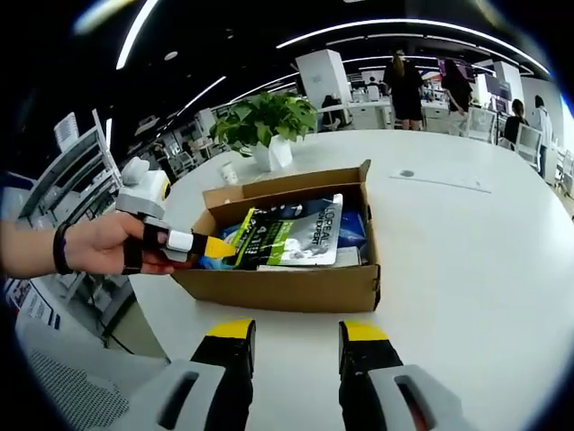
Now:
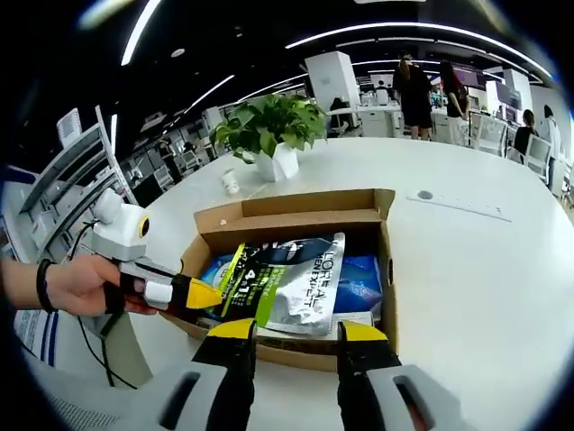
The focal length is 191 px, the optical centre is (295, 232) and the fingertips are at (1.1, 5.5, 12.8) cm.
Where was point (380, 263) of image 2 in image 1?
[362, 215]
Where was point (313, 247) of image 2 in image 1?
[316, 205]
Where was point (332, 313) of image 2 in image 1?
[336, 248]
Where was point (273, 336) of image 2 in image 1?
[285, 270]
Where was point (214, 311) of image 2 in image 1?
[229, 262]
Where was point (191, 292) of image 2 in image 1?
[209, 244]
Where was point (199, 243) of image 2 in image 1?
[207, 216]
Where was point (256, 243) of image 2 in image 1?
[264, 207]
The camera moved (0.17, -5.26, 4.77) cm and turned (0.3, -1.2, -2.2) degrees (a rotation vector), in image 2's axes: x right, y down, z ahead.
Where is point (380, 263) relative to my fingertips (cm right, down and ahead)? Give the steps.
Same point in image 1: (362, 215)
Lens distortion: too large to triangulate
Estimated depth ≈ 19.4 cm
Right of the camera ≈ 9.3 cm
Down from the camera ≈ 3.4 cm
Offset = (right, down, depth) - fingertips = (9.3, 3.4, 19.4) - (1.1, 5.5, 12.8) = (8.2, -2.1, 6.6) cm
Between the fingers? no
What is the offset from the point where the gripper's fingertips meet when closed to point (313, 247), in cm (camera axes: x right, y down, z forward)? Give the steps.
Same point in image 1: (316, 205)
Lens distortion: small
Without the rotation = (316, 205) rotated by (-0.3, 1.2, 2.2) degrees = (321, 207)
Shift in y = 207 - 247 = -40 px
Pixels from centre = 207 - 232 = -25 px
Depth = (focal length · move down - pixels from centre · move ahead) / shift = (191 · (-5.26) - (-25) · 4.77) / (-40) = (-1004.66 - (-119.25)) / (-40) = -885.41 / (-40) = 22.1 cm
Right of the camera = (x - centre x) · depth / focal length = (313 - 295) · 22.1 / 191 = 2.1 cm
Down from the camera = (y - centre y) · depth / focal length = (247 - 232) · 22.1 / 191 = 1.7 cm
Offset = (right, down, depth) - fingertips = (2.1, 1.7, 22.1) - (1.1, 5.5, 12.8) = (1.0, -3.8, 9.3) cm
Between the fingers? no
